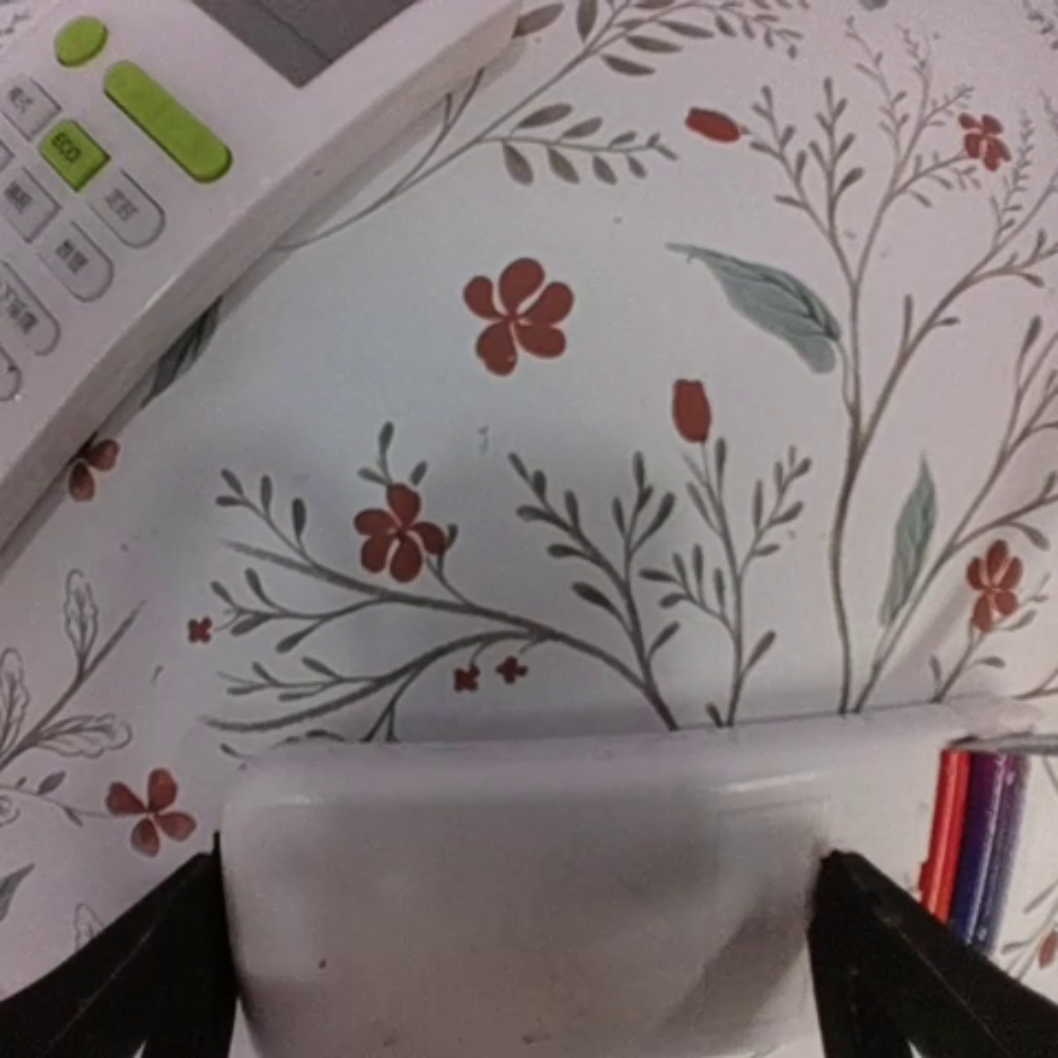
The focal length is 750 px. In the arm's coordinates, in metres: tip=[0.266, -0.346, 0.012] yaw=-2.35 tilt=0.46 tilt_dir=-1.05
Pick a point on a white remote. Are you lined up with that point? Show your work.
White remote: pixel (139, 148)
Going straight down, the gripper lands at: (525, 900)
Gap right in the image ≈ -0.052 m
Gap up in the image ≈ 0.101 m
Image right, in the arm's axes = (cos(yaw), sin(yaw)) = (cos(-2.35), sin(-2.35)) = (-0.703, -0.711)
Image up, in the arm's axes = (-sin(yaw), cos(yaw)) = (0.711, -0.703)
Move = gap right * image right + gap up * image up = -0.052 * (-0.703, -0.711) + 0.101 * (0.711, -0.703) = (0.108, -0.034) m
Goal = tip + move = (0.266, -0.346) + (0.108, -0.034) = (0.374, -0.380) m
Distance to move = sqrt(0.108^2 + (-0.034)^2) = 0.113 m
Lined up (within 0.02 m)? 0.113 >= 0.02, so no
